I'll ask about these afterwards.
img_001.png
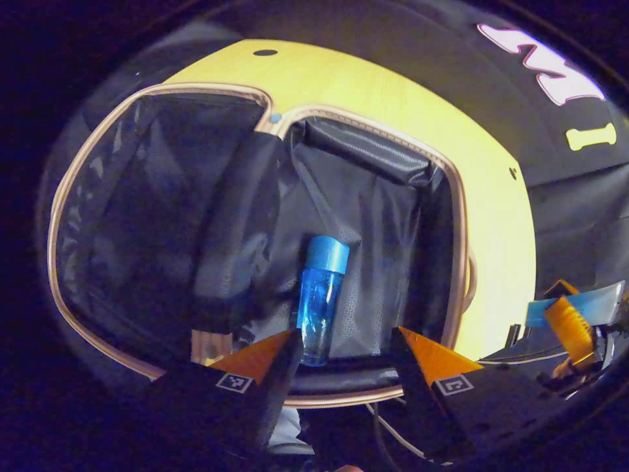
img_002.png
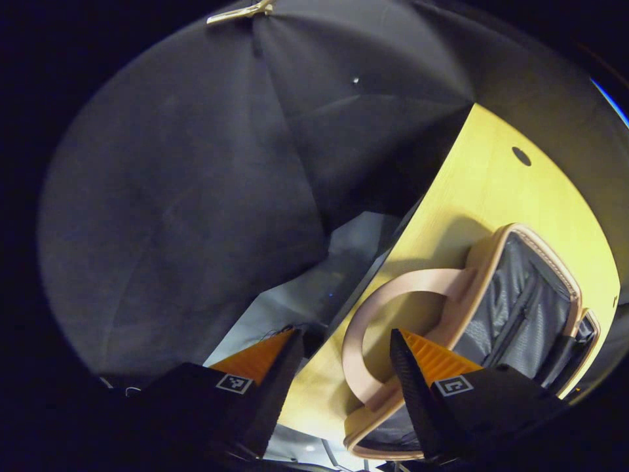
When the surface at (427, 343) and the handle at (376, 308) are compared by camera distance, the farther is the handle at (376, 308).
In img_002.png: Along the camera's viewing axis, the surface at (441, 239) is 18.3 centimetres out.
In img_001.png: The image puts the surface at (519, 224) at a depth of 40.7 centimetres.
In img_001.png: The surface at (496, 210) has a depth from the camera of 37.2 centimetres.
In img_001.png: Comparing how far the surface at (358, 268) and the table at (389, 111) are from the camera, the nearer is the surface at (358, 268).
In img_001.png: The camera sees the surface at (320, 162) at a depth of 23.0 centimetres.
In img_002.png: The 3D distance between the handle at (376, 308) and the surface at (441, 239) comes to 10.8 centimetres.
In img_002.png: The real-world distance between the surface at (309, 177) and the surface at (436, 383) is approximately 41.8 centimetres.
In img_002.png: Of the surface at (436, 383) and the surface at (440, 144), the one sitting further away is the surface at (440, 144).
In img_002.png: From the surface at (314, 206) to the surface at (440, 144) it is 38.0 centimetres.
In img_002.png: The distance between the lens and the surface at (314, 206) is 47.5 centimetres.
